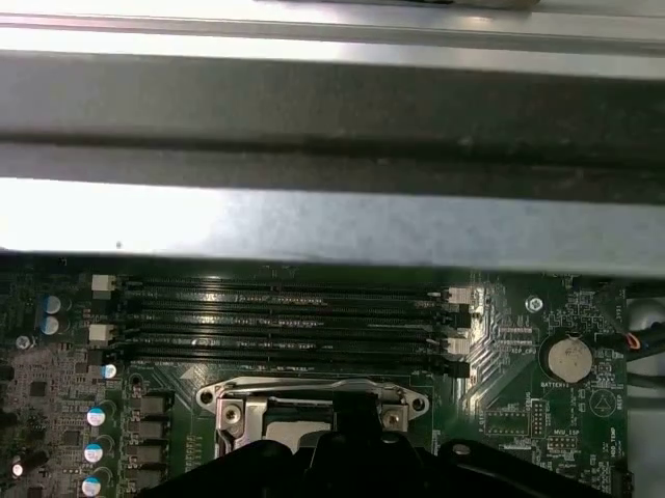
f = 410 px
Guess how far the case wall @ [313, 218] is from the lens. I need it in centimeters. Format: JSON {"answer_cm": 3.8}
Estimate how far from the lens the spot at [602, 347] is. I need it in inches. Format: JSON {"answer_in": 7.3}
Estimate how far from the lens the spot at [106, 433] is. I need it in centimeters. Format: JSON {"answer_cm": 17.9}
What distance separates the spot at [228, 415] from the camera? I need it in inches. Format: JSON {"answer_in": 7.0}
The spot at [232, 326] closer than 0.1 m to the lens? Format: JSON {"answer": false}
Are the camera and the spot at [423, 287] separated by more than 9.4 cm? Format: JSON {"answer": true}
